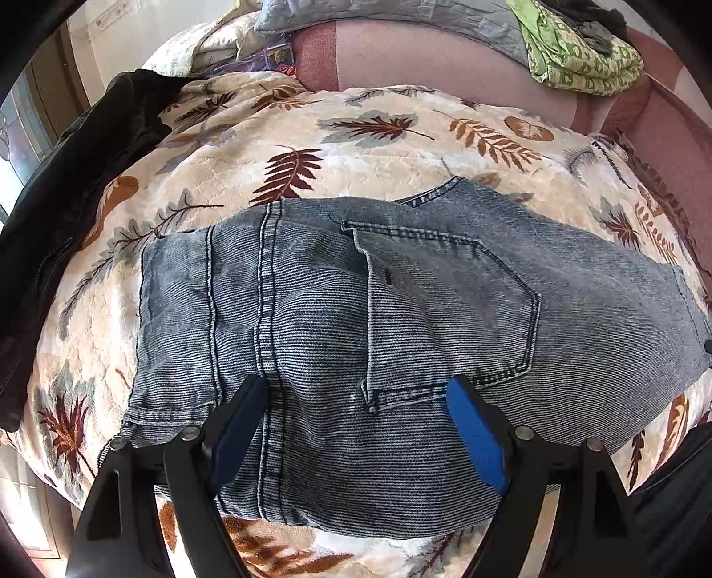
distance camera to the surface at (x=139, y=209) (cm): 22.7
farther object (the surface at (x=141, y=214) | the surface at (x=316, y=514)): surface at (x=141, y=214)
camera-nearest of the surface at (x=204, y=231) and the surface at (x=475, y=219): surface at (x=204, y=231)
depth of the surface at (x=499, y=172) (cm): 26.7
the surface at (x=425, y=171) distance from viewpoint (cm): 25.5
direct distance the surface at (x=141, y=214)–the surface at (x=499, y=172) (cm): 42.0
